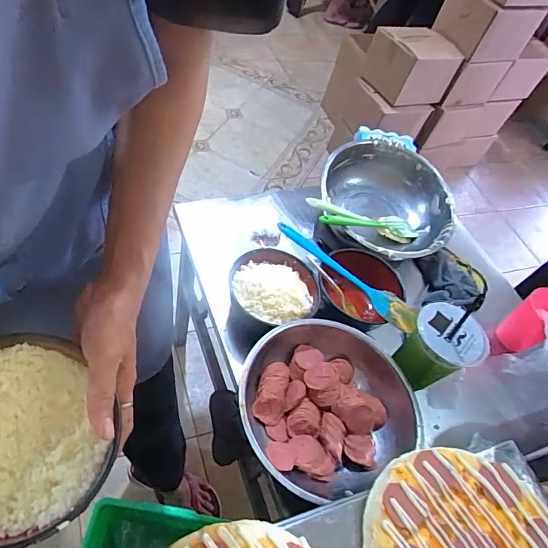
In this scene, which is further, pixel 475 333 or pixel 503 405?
pixel 503 405

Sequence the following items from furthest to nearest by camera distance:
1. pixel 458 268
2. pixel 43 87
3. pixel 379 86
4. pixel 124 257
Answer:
pixel 379 86, pixel 458 268, pixel 124 257, pixel 43 87

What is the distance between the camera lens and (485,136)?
2.139m

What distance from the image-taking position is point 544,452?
1.828 ft

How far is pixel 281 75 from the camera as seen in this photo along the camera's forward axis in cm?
232.6

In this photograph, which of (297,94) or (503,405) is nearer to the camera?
(503,405)

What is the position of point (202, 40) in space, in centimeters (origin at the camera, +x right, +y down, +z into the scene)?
(-6.3, -19.9, 36.1)

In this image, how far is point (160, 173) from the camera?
0.349 metres

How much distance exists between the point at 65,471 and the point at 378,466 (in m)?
0.410

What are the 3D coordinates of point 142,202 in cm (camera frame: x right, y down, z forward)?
(-11.0, -5.9, 34.5)

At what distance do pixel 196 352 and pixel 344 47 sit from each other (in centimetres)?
156.8

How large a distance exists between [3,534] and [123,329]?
0.157 metres

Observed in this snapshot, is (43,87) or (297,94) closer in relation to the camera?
(43,87)

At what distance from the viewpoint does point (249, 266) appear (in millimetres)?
678

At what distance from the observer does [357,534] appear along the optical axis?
39.2 centimetres

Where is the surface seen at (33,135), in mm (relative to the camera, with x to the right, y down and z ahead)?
(-126, -73, 212)

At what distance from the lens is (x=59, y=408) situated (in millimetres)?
315

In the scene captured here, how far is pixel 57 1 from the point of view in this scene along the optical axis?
6.74 inches

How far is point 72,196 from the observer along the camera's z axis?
1.116 feet

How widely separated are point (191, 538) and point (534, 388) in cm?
56.6

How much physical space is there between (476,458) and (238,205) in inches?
22.46

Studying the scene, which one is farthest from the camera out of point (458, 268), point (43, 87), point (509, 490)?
point (458, 268)

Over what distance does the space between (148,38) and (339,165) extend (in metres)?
0.717
